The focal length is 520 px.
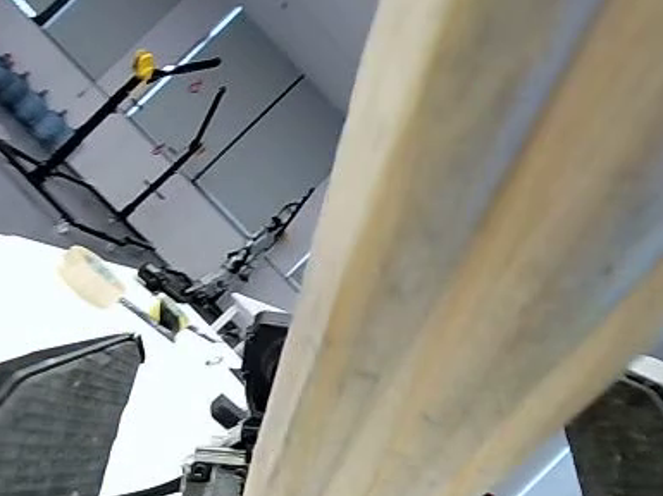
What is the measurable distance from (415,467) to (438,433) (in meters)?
0.015

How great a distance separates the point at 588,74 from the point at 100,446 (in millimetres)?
85

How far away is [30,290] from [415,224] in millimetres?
840

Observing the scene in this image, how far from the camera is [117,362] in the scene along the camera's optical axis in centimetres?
9.1

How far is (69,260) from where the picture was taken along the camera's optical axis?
893 millimetres

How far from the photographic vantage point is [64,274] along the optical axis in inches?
34.77

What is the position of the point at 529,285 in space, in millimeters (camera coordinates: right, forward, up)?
(18, 47, -3)

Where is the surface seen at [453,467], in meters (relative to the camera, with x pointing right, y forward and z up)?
(0.019, 0.078, -0.035)

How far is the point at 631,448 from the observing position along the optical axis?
0.064 metres

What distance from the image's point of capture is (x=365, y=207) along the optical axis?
0.052 meters

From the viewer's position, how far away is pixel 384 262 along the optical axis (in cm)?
5.1

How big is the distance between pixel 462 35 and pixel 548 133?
0.39 inches

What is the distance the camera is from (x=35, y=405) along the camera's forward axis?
68 mm

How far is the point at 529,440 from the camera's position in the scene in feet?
0.222

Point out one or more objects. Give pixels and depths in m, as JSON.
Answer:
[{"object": "leg", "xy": [529, 197], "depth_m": 0.044}]

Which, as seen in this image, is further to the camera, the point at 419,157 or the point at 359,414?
the point at 359,414

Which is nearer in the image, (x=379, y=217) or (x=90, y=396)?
(x=379, y=217)

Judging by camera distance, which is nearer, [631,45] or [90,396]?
[631,45]
